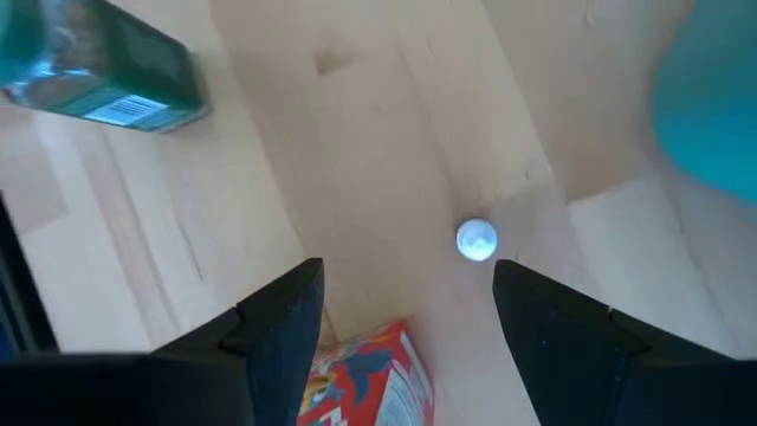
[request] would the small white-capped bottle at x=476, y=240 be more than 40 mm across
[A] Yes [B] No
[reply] [B] No
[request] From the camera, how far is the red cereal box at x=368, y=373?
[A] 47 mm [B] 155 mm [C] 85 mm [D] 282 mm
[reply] [B] 155 mm
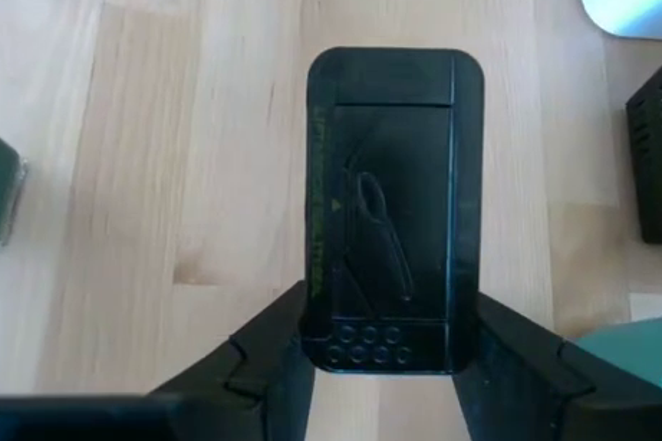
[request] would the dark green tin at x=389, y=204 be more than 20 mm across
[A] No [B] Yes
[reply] [B] Yes
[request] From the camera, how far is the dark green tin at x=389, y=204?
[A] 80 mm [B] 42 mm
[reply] [A] 80 mm
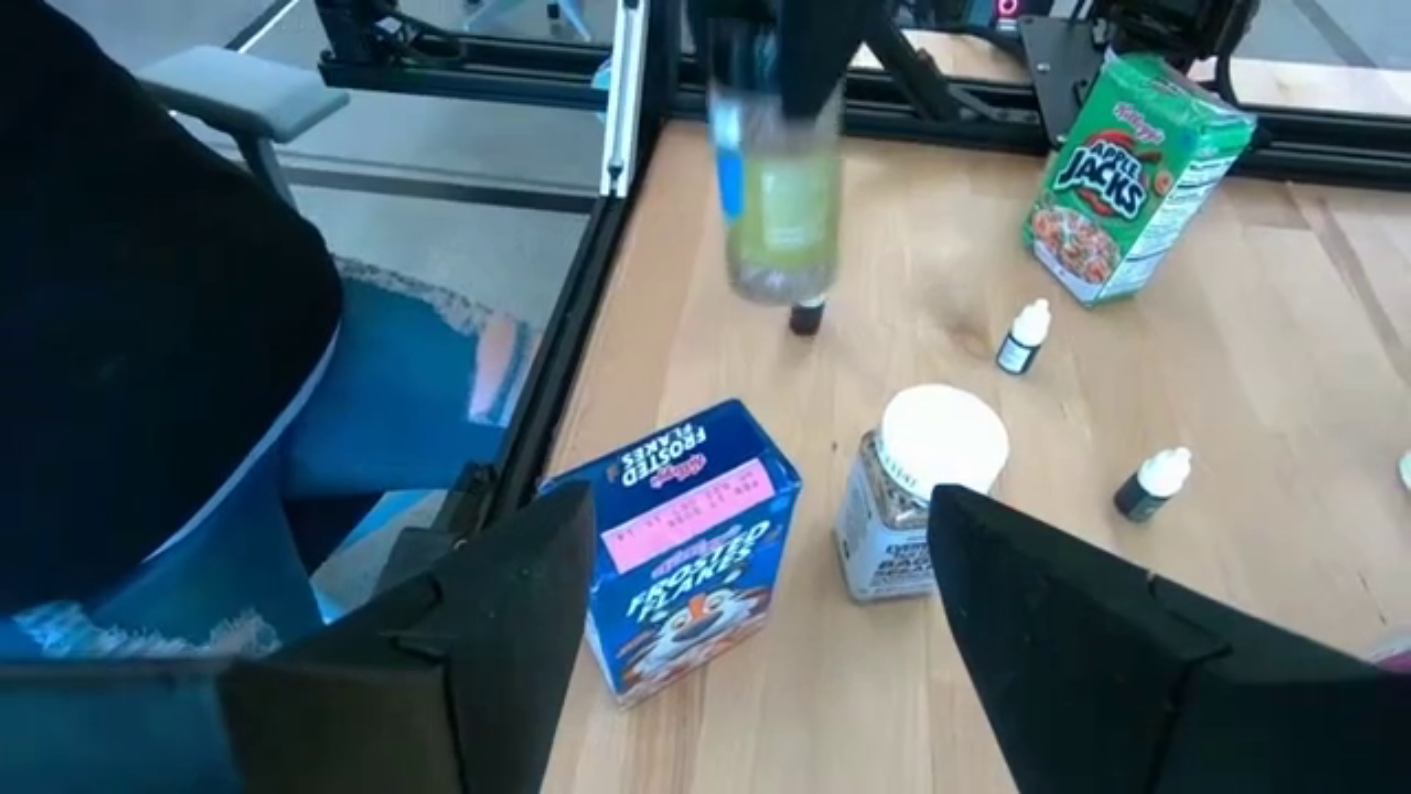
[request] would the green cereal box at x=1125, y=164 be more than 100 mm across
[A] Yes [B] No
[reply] [B] No
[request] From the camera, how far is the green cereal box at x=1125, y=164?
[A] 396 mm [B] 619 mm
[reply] [A] 396 mm
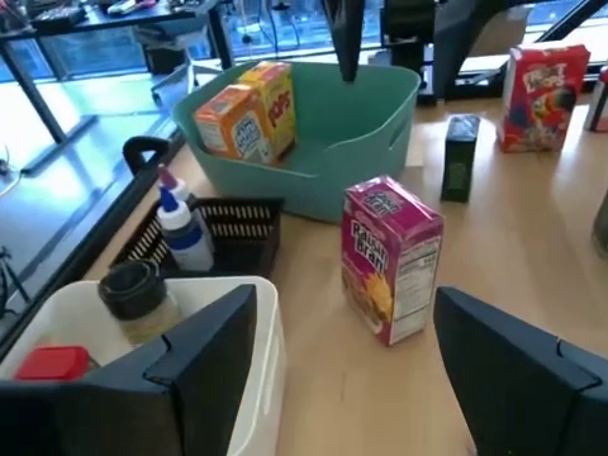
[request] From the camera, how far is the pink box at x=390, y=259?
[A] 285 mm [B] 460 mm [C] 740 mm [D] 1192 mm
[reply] [A] 285 mm
